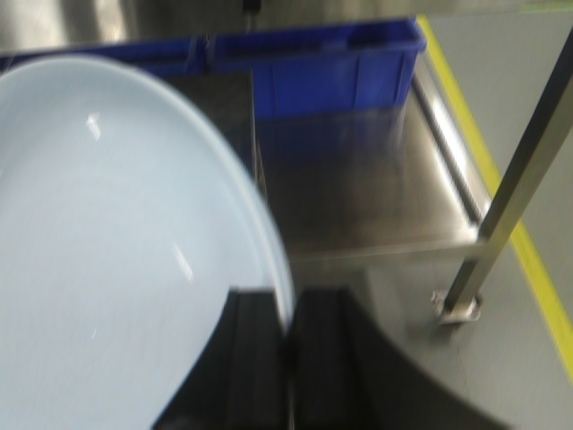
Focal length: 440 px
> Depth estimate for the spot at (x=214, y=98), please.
Estimated at 0.483m.
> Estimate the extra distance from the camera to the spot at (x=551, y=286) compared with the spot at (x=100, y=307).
by 1.063m
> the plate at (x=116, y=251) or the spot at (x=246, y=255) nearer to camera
It looks like the spot at (x=246, y=255) is nearer.
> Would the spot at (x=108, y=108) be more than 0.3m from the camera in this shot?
no
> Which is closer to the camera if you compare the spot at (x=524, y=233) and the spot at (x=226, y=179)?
The spot at (x=226, y=179), it seems.
